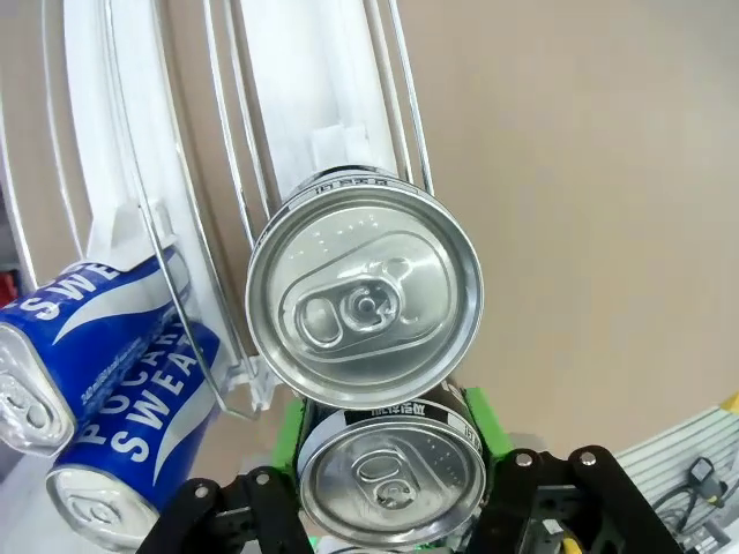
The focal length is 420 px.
Depth reading at the black aluminium can at pixel [393, 479] (millimetres)? No need to be exact.
=> 110 mm
Depth reading at the surface at [325, 232] (millimetres)? No need to be exact.
=> 97 mm
Depth reading at the surface at [355, 341] (millimetres)? No need to be exact.
=> 100 mm
Depth reading at the surface at [512, 65] (millimetres)? No need to be exact.
=> 209 mm
Depth reading at the surface at [54, 337] (millimetres)? No need to be exact.
=> 104 mm
Depth reading at the surface at [413, 96] (millimetres)? No need to be exact.
=> 210 mm
I'd like the distance from the camera to the surface at [90, 179]. Use millimetres. No need to be exact.
=> 199 mm
Checking: how far is the surface at [310, 44] from my camera right now (millimetres)? No need to be exact.
=> 191 mm
